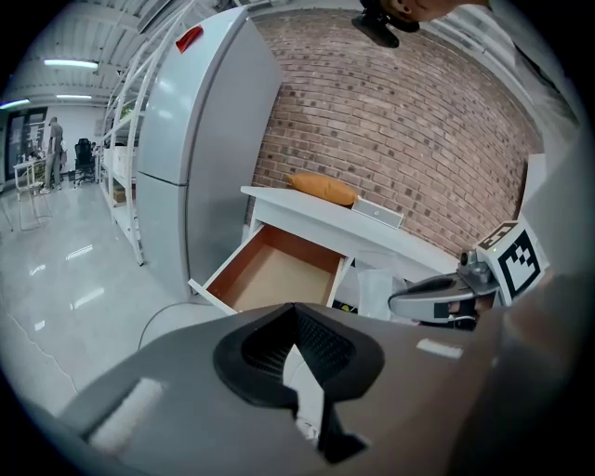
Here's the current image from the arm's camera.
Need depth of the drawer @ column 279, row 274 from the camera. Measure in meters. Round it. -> Its depth is about 0.47 m.
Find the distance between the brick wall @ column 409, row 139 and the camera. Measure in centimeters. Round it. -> Depth: 60 cm.
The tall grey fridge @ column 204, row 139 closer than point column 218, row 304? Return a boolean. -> false
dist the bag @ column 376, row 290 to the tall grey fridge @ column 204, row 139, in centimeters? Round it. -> It comes to 70 cm.
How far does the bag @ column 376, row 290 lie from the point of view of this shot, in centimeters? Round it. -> I'd estimate 15 cm.
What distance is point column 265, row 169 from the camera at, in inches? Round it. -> Around 36 in.
